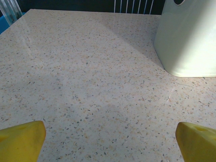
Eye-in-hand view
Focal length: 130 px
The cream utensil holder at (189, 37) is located 17.4 cm from the end effector's fingertips.
